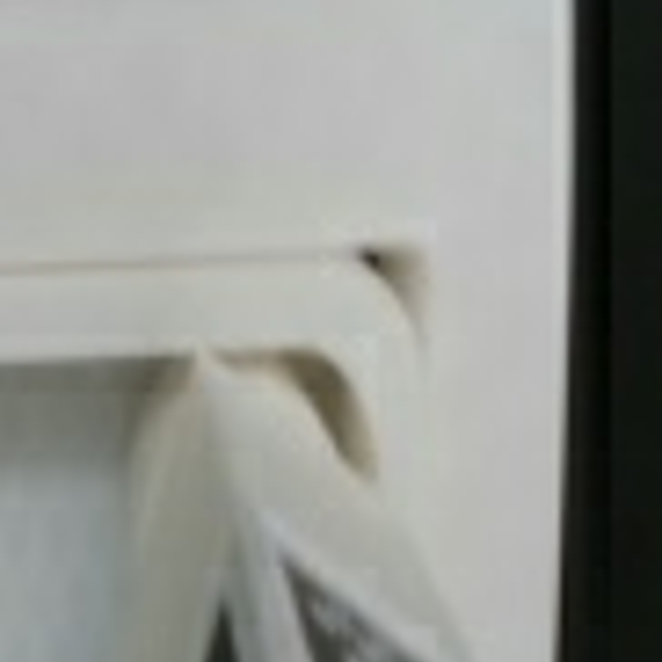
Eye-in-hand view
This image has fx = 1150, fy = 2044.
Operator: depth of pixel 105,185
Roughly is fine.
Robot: 15 centimetres.
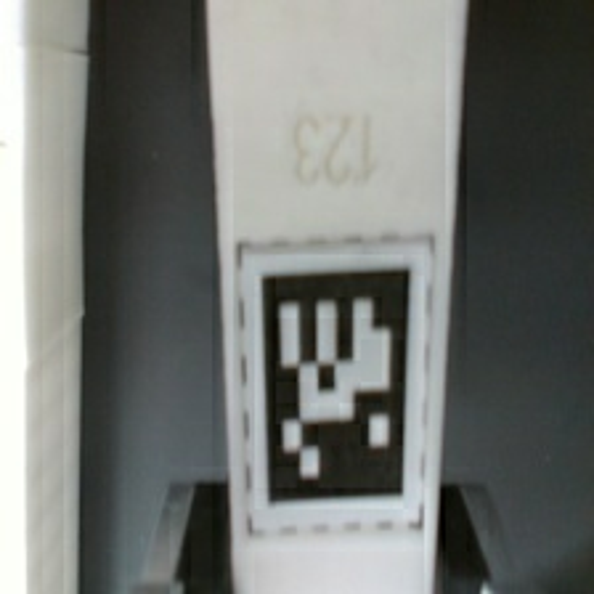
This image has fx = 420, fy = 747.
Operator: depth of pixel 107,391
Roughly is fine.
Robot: 16 centimetres.
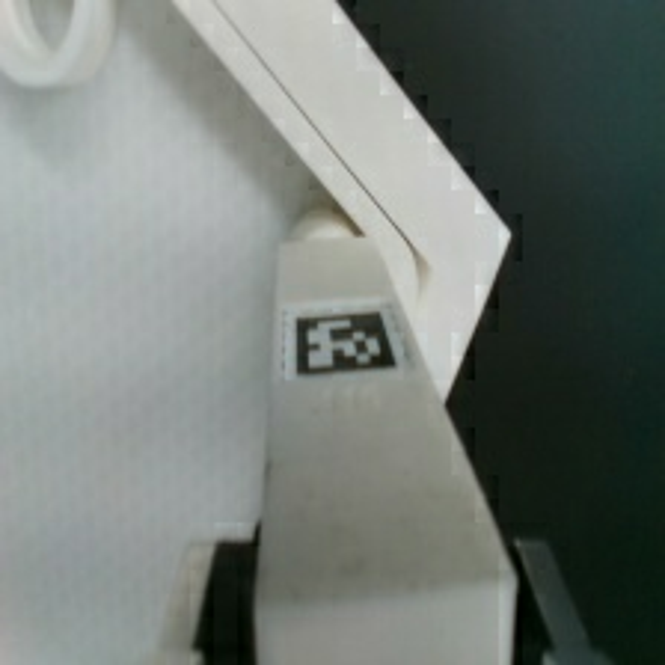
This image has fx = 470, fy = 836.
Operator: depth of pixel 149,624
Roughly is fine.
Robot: 20 centimetres.
